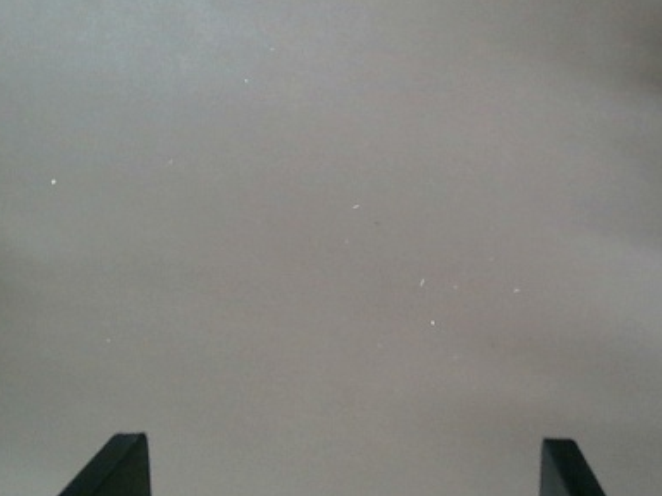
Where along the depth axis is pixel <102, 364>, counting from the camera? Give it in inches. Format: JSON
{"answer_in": 24.7}
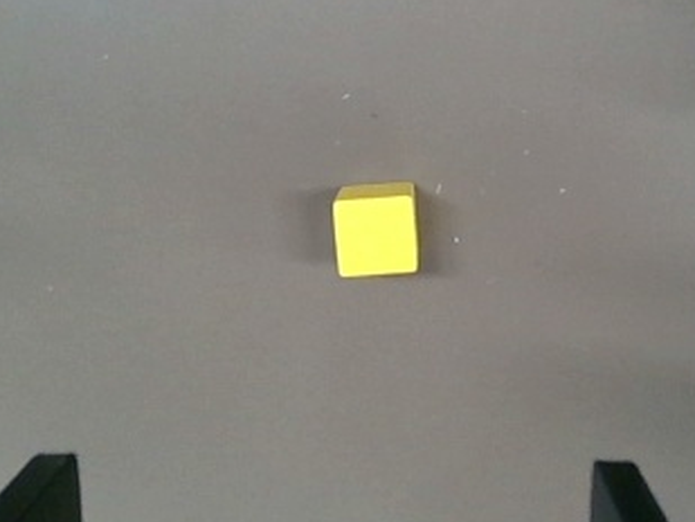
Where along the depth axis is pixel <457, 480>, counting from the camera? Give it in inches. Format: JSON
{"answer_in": 25.0}
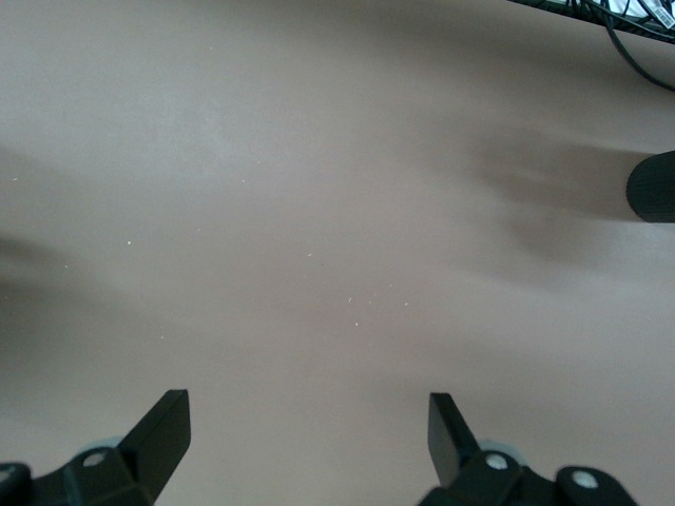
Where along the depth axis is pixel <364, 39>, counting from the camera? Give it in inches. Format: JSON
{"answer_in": 22.3}
